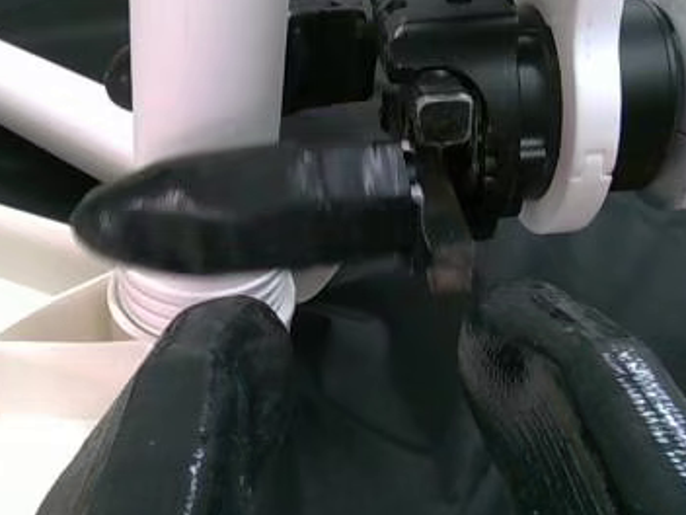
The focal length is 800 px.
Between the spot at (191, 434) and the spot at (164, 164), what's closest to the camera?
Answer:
the spot at (191, 434)
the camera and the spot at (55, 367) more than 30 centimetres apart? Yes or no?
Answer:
no
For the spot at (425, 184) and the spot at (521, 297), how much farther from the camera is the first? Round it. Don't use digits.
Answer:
seven centimetres
